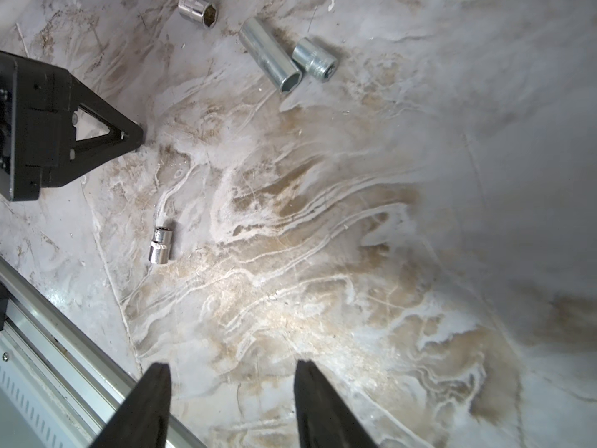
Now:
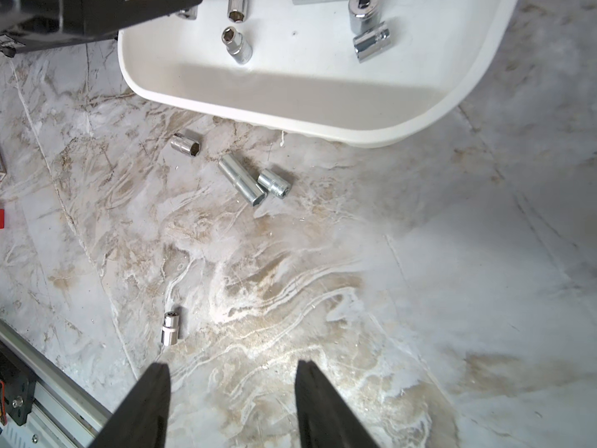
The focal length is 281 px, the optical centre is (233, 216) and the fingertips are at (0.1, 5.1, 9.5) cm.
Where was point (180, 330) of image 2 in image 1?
[172, 249]
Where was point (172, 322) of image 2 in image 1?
[164, 237]
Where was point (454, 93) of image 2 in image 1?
out of view
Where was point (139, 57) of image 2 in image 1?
out of view
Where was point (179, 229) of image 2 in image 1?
[180, 127]
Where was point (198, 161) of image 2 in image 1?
[212, 37]
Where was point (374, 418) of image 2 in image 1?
[407, 366]
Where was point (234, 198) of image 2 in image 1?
[256, 85]
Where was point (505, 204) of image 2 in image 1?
out of view
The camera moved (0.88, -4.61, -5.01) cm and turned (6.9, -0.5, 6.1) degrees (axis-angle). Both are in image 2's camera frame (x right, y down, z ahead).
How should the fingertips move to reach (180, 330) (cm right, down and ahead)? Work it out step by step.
In image 1: (172, 249)
Lens distortion: small, but non-square pixels can throw off triangulation
Depth by eye ≈ 27.5 cm
Right of the camera ≈ -5.2 cm
Down from the camera ≈ 10.4 cm
From the fingertips = (right, down, depth) - fingertips = (-5.2, 10.4, 27.5) - (0.1, 5.1, 9.5) = (-5.3, 5.3, 18.0) cm
If I closed now, would that point be between the fingertips? no
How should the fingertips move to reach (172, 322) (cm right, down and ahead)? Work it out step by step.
In image 1: (164, 237)
Lens distortion: small, but non-square pixels can throw off triangulation
Depth by eye ≈ 26.7 cm
Right of the camera ≈ -5.8 cm
Down from the camera ≈ 9.4 cm
From the fingertips = (right, down, depth) - fingertips = (-5.8, 9.4, 26.7) - (0.1, 5.1, 9.5) = (-5.9, 4.3, 17.2) cm
If I closed now, would that point be between the fingertips? no
